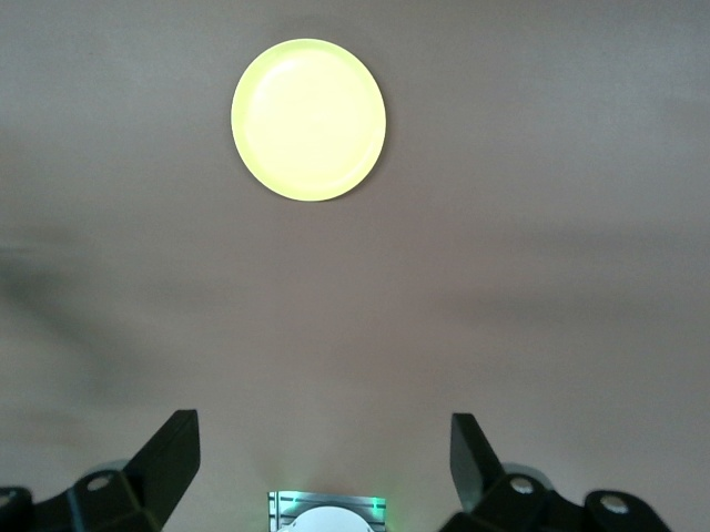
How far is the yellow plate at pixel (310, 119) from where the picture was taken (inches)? 20.5 inches
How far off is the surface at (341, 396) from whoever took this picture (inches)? 25.3 inches
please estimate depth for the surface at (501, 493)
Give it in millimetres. 101 millimetres
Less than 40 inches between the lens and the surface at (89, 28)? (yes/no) Yes
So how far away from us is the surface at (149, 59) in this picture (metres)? 0.512 metres
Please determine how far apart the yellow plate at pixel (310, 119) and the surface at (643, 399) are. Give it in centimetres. 61.5 centimetres
